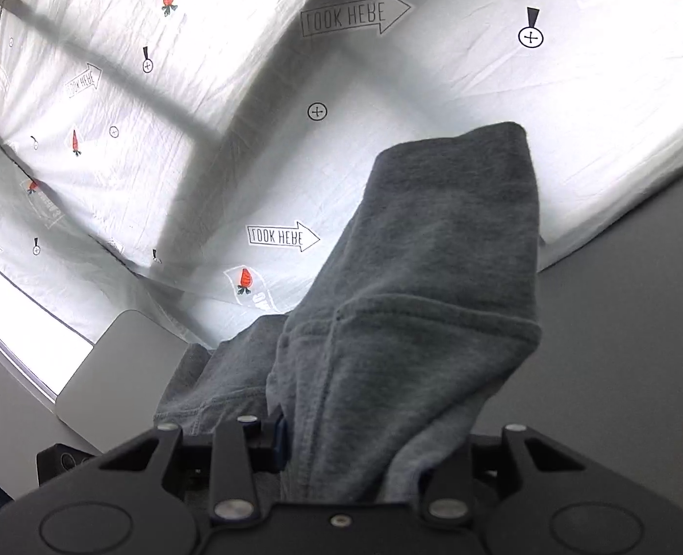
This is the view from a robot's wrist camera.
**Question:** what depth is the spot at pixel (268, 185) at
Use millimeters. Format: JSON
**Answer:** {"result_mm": 612}

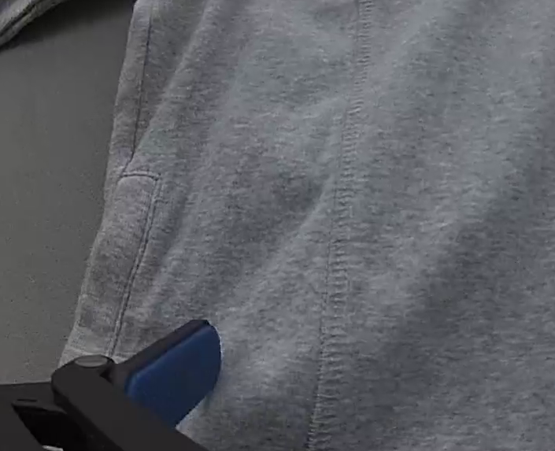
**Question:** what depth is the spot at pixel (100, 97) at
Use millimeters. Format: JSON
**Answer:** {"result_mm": 226}

